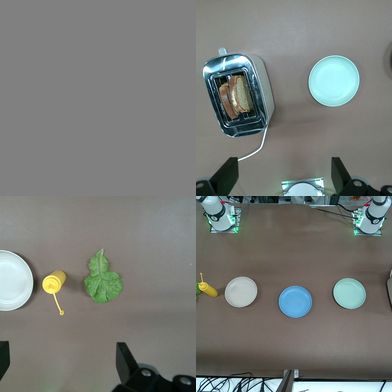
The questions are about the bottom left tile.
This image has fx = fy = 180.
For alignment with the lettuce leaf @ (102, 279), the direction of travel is right.
